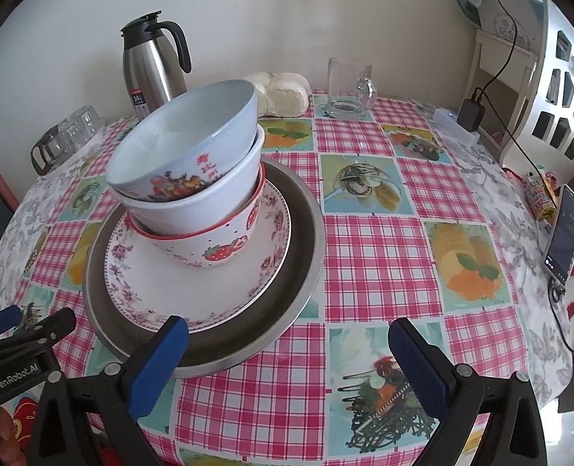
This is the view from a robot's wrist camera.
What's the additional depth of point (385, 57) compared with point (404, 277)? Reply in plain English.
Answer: The gap is 241 mm.
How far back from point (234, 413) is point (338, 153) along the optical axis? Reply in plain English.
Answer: 196 mm.
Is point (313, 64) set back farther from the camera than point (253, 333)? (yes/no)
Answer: yes
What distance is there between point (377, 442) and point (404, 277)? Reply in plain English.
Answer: 161 mm
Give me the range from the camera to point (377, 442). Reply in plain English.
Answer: Maybe 127 mm.
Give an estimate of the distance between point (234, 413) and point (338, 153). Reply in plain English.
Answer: approx 351 mm
